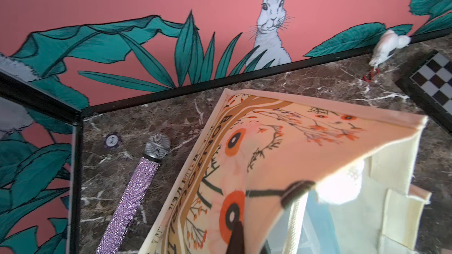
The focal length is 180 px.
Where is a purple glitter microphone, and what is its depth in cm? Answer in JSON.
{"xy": [126, 203], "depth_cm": 36.7}
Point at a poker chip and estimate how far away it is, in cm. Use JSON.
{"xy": [112, 140], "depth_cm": 44.2}
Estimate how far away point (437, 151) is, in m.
0.43
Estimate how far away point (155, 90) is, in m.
0.50
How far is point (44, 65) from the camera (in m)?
0.35
